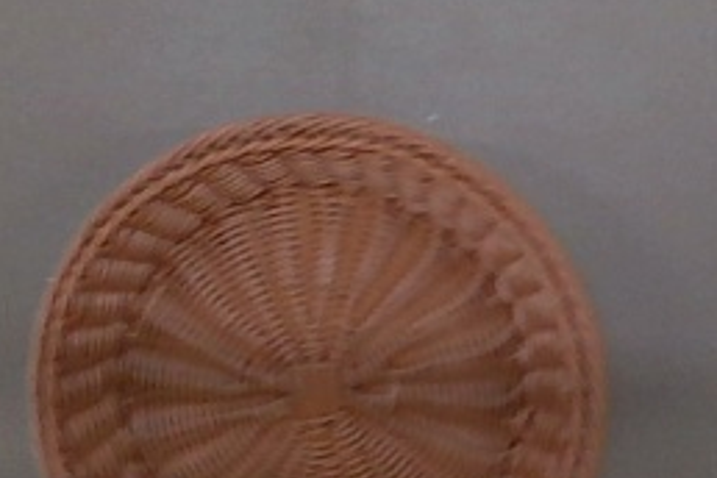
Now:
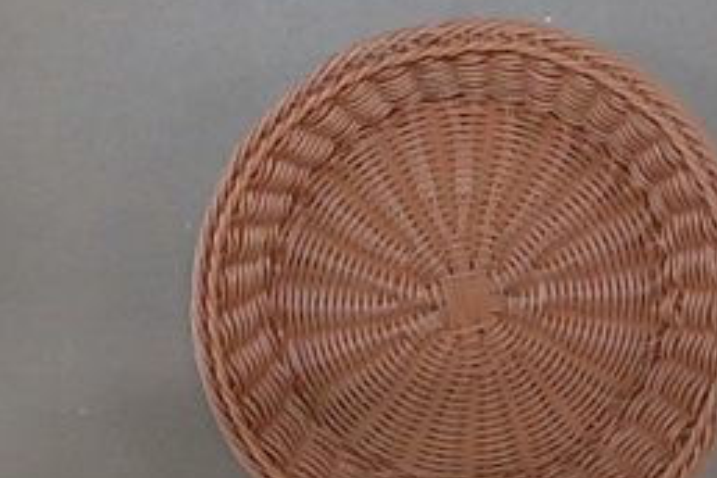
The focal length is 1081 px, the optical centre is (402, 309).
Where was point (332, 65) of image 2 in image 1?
[194, 144]
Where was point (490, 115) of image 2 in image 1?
[360, 208]
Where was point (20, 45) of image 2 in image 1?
out of view
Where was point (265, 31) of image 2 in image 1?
[147, 96]
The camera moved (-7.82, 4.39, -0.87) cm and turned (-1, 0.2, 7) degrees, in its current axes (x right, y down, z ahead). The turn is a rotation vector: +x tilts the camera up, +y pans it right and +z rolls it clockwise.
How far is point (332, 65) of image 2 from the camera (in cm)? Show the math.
In image 1: (194, 144)
Lens distortion: small
Corrected for the turn = (194, 144) rotated by (1, -0.2, -7) degrees = (170, 151)
Parallax in x = 170 - 332 = -162 px
Pixels from centre = 170 - 402 = -232 px
Depth = (focal length × move right - pixels from centre × move ahead) / parallax = (1081 × (-7.82) - (-232) × (-0.87)) / (-162) = (-8453.42 - 201.84) / (-162) = -8655.26 / (-162) = 53.4 cm
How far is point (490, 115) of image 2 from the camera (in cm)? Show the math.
In image 1: (360, 208)
Lens distortion: small
Corrected for the turn = (360, 208) rotated by (1, -0.2, -7) degrees = (343, 195)
Parallax in x = 343 - 490 = -147 px
Pixels from centre = 343 - 402 = -59 px
Depth = (focal length × move right - pixels from centre × move ahead) / parallax = (1081 × (-7.82) - (-59) × (-0.87)) / (-147) = (-8453.42 - 51.33) / (-147) = -8504.75 / (-147) = 57.9 cm
